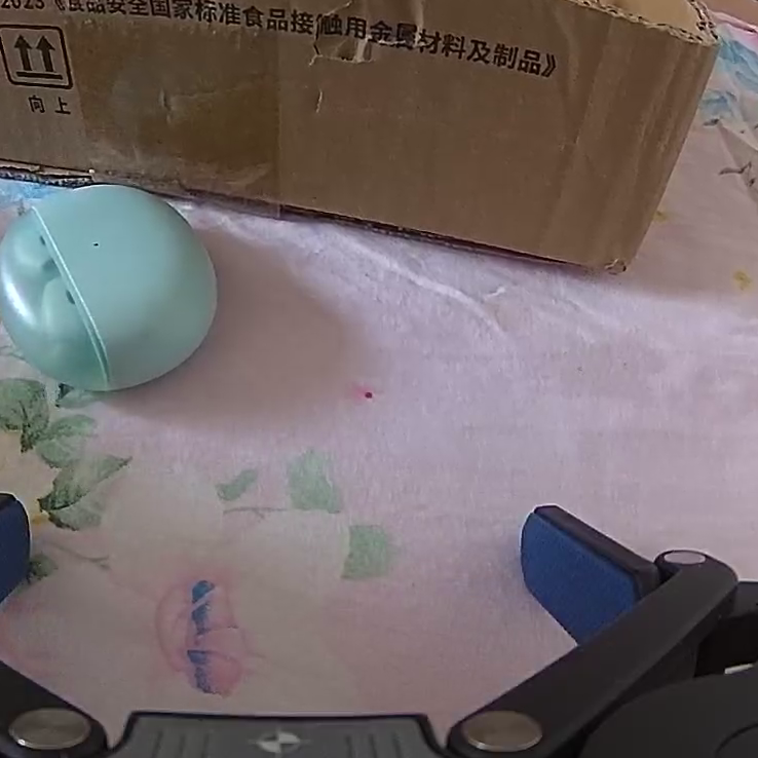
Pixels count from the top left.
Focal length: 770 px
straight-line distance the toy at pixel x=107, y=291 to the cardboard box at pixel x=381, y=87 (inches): 3.0
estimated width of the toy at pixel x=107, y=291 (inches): 2.0
